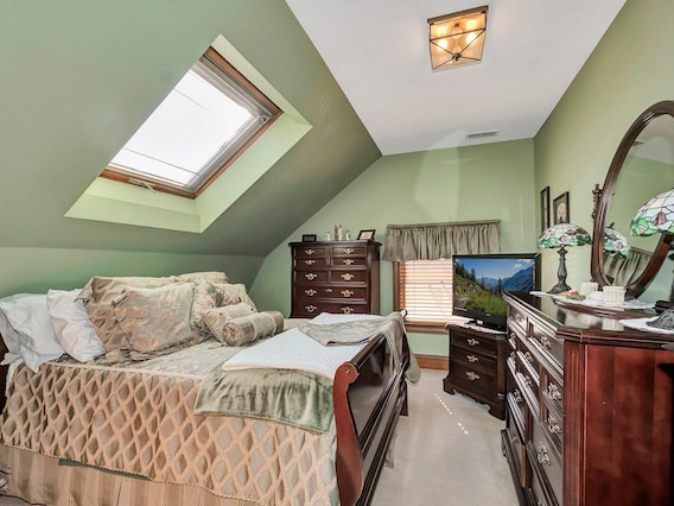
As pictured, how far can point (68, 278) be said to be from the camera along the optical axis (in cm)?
247

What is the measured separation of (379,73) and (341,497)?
8.64ft

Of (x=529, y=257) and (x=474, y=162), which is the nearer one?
(x=529, y=257)

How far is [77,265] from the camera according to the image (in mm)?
2498

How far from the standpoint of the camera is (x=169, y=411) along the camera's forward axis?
1531 mm

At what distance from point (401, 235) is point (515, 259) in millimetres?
1437

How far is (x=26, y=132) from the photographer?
157cm

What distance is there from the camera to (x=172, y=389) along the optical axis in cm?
156

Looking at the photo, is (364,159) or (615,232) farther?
(364,159)

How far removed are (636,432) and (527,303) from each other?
84 centimetres

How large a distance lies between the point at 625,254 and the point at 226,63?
8.80 ft

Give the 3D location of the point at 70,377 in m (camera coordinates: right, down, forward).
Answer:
(-1.47, 0.69, 1.74)

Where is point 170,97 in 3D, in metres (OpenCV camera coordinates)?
(-1.21, -1.13, 2.29)

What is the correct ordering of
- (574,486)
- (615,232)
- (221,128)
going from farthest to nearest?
(221,128)
(615,232)
(574,486)

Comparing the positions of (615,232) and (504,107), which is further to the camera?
(504,107)

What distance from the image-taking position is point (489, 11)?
1.78 m

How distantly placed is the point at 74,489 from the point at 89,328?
33.0 inches

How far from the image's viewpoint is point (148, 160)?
2.59 m

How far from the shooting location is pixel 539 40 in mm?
2015

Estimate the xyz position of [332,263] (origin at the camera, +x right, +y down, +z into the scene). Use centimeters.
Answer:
(-5, 13, 392)

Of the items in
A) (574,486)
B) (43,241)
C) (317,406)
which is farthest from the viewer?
(43,241)

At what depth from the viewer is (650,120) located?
152 centimetres

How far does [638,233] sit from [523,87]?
2086 millimetres
